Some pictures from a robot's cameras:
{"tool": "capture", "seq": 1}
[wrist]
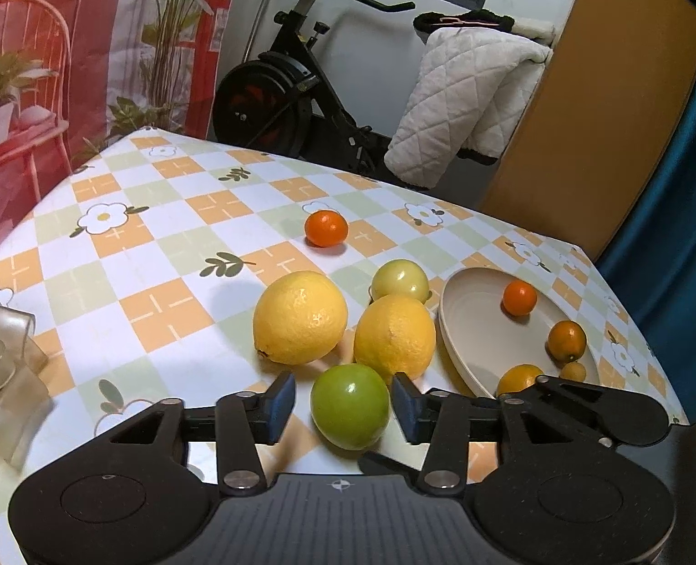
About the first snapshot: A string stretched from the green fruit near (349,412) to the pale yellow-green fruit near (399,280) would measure 12.0 cm.
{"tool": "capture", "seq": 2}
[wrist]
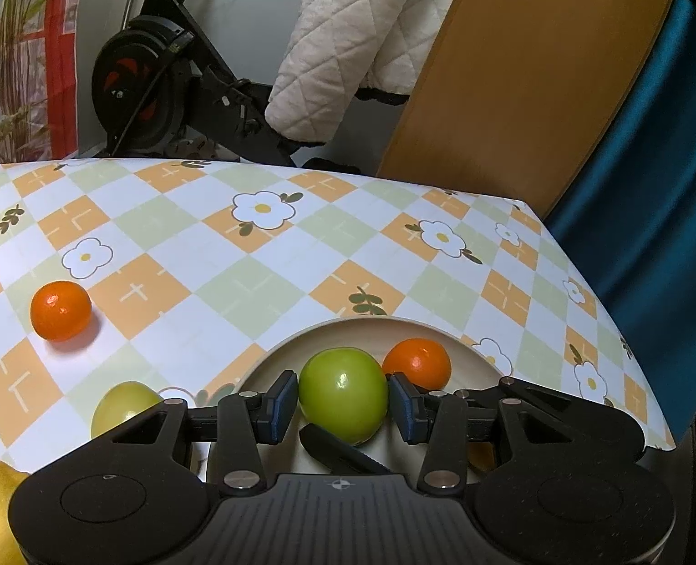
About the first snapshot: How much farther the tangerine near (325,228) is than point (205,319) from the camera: 8.3 cm.
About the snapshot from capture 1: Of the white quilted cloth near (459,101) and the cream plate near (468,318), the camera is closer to the cream plate.
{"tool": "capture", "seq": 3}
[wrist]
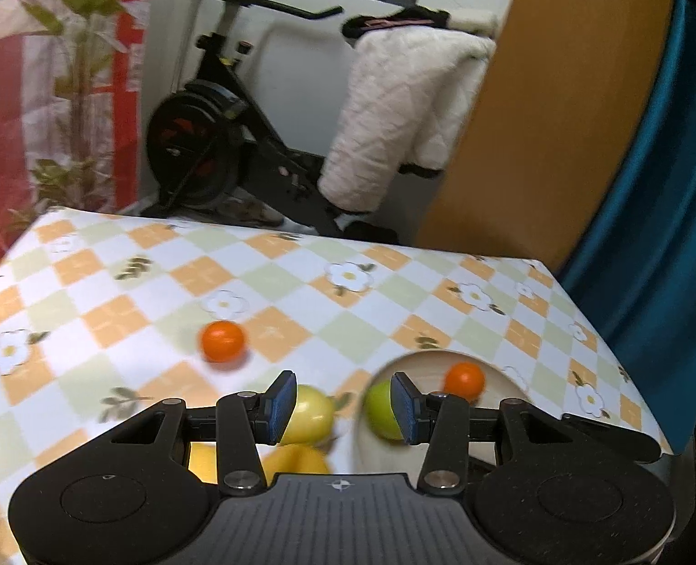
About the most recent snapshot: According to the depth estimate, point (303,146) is 124.9 cm from the camera.
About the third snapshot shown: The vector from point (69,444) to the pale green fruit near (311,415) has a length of 18.9 cm.
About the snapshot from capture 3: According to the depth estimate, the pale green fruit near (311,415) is 21.2 cm from the camera.
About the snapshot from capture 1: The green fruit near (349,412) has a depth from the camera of 16.6 cm.
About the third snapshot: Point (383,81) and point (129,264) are 62.5 cm apart.
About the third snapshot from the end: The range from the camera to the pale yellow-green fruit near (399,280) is 25.7 cm.
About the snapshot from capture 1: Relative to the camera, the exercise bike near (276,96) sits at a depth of 105.8 cm.
